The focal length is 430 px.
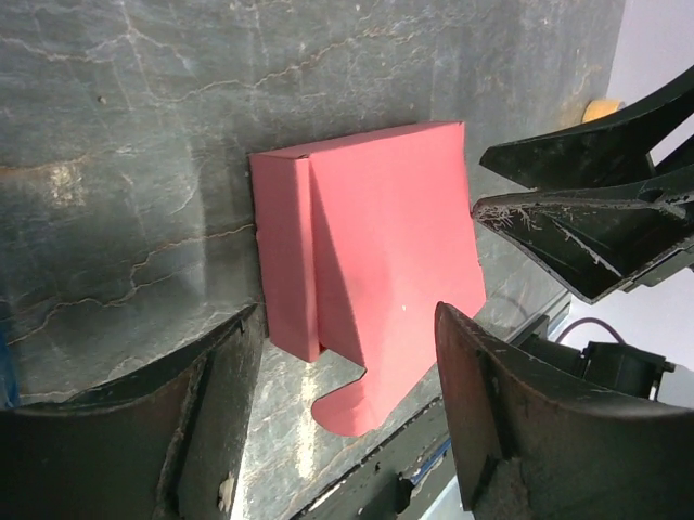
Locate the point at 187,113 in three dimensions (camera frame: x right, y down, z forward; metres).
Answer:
(-0.052, -0.047, 0.133)

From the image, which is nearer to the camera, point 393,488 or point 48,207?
point 48,207

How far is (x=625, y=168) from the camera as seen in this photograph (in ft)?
0.813

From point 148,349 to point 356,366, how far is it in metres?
0.129

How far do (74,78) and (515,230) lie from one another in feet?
0.662

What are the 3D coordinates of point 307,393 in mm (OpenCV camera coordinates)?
(-23, 67, 213)

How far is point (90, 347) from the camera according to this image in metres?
0.125

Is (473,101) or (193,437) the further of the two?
(473,101)

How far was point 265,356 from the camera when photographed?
0.183 meters

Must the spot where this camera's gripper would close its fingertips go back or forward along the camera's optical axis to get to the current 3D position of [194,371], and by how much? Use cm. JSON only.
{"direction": "back", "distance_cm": 5.9}

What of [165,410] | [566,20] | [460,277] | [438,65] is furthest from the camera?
[566,20]

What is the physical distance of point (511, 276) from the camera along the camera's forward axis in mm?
450

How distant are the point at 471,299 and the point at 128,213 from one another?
0.577 ft

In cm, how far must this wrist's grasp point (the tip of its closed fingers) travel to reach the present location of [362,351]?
1.7

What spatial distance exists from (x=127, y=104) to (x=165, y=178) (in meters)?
0.023

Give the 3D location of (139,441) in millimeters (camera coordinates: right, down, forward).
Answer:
(-33, 28, 65)

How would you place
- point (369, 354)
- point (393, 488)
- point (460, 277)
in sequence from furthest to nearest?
1. point (393, 488)
2. point (460, 277)
3. point (369, 354)

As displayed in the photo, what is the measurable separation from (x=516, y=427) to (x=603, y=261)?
17.3 cm

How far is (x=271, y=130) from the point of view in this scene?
161mm

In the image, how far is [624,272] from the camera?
0.700ft

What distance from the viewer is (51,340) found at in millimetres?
116

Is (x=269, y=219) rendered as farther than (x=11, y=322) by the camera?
Yes

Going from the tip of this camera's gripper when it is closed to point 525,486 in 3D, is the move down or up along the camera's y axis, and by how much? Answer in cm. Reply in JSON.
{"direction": "down", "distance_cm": 1.9}

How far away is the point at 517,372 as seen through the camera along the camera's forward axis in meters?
0.089

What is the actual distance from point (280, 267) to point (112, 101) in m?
0.075

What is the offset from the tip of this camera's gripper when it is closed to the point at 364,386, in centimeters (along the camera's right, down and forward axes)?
(0.7, 2.7, 1.0)

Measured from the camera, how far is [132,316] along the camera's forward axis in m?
0.133
